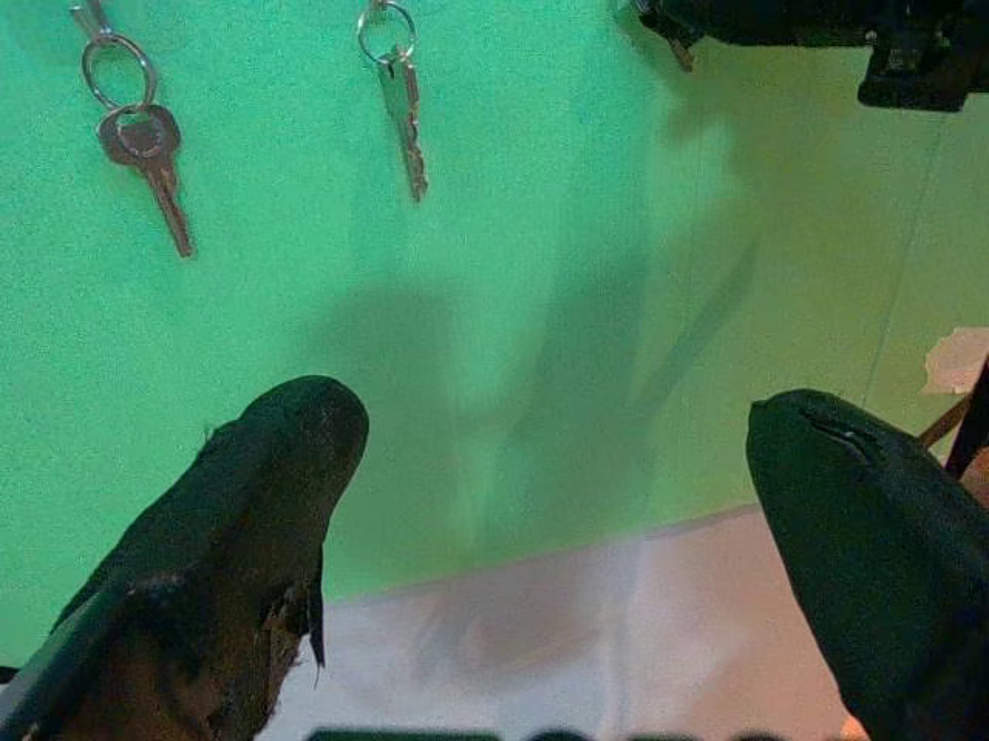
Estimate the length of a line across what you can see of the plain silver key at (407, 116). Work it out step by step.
Physical span ≈ 4.8 cm
Edges: (392, 51), (425, 190)
Apparent span = √((425 − 392)² + (190 − 51)²) = 143 px
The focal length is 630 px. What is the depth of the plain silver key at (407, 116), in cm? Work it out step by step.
Depth = focal length × physical span / apparent span = 630 × 4.8 / 143 = 21.1 cm
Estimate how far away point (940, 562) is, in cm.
6.2
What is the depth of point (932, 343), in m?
0.35
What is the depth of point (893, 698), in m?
0.07
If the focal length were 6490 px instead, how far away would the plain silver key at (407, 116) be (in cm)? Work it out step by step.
Depth = focal length × physical span / apparent span = 6490 × 4.8 / 143 = 217.8 cm
